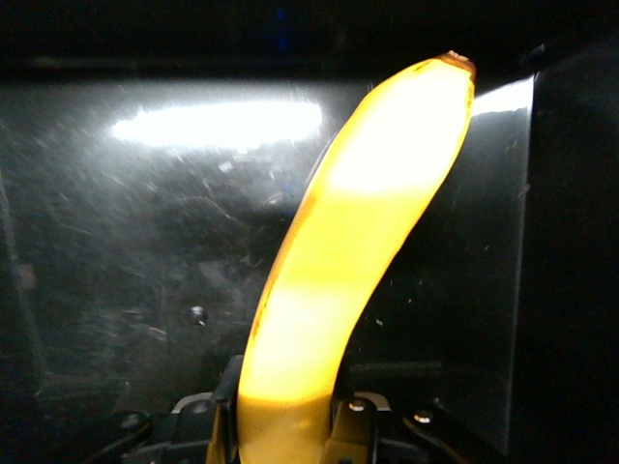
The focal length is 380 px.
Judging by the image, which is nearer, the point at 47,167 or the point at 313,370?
the point at 313,370

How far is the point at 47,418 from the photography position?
175mm

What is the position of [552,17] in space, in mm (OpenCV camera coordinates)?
(86, -79, 134)

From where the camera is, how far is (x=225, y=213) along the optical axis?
6.36 inches

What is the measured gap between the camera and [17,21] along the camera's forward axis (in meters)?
0.129

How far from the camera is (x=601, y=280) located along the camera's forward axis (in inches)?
5.62

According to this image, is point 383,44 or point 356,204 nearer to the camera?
point 356,204

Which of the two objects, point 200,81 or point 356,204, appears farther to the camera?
point 200,81

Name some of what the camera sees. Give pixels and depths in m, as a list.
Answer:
- yellow fruit (358, 251): 0.111 m

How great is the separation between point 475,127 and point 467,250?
0.180 feet

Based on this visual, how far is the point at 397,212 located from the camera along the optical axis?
10.7cm

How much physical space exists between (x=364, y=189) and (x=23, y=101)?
145mm

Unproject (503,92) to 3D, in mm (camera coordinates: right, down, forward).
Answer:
(82, -62, 159)

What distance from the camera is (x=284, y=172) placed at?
6.28 inches

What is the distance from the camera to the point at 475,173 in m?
0.165

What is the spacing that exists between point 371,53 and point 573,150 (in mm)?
89

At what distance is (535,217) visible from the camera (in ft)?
0.540

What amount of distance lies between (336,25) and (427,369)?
156mm
